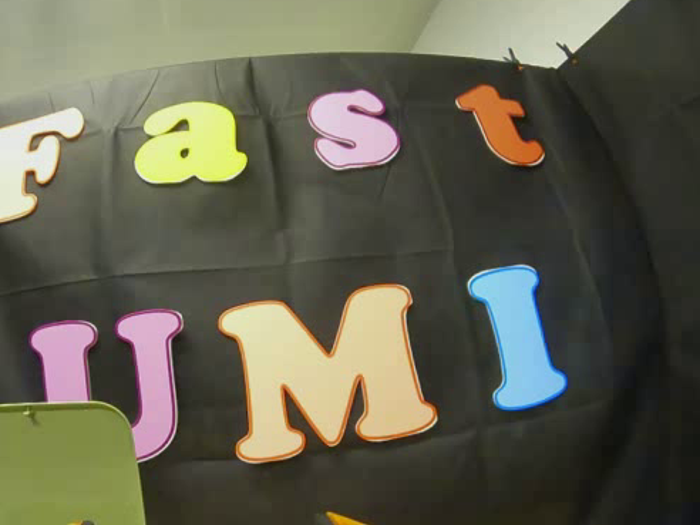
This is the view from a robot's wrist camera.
Depth estimate for the spot at <382, 363>, please. Give it in millimetres. Tell me briefly.
The spot at <382, 363> has a depth from the camera of 758 millimeters.
Depth estimate for the spot at <74, 500>, please. Give it in millimetres. Tell me briefly.
The spot at <74, 500> has a depth from the camera of 296 millimeters.
Depth estimate for the spot at <110, 138>, please. Give it in millimetres. Tell me briefly.
The spot at <110, 138> has a depth from the camera of 844 millimeters.
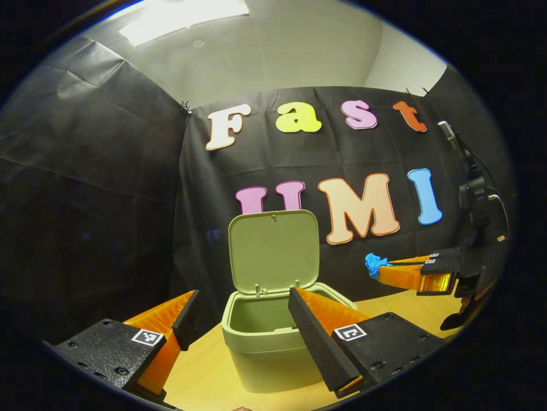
Depth estimate for the spot at <161, 229>, please. Give it in millimetres. Tell me briefly.
The spot at <161, 229> has a depth from the camera of 686 millimeters.
Depth estimate for the spot at <280, 234>, please. Give it in millimetres. Tell me briefly.
The spot at <280, 234> has a depth from the camera of 374 millimeters.
Depth estimate for the spot at <333, 236>, please. Give it in millimetres. Tell me briefly.
The spot at <333, 236> has a depth from the camera of 719 millimeters.
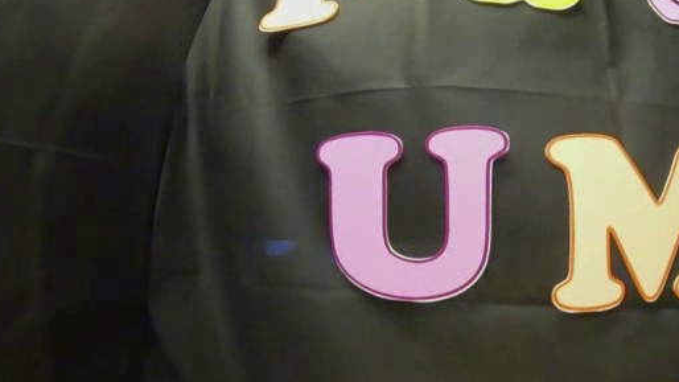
Depth estimate for the spot at <202, 81>, please. Give it in millimetres. Tell me briefly.
The spot at <202, 81> has a depth from the camera of 810 millimeters.
Depth estimate for the spot at <297, 291>, please. Give it in millimetres. Tell me briefly.
The spot at <297, 291> has a depth from the camera of 695 millimeters.
Depth estimate for the spot at <304, 152>, please. Give it in millimetres. Tell me briefly.
The spot at <304, 152> has a depth from the camera of 721 millimeters.
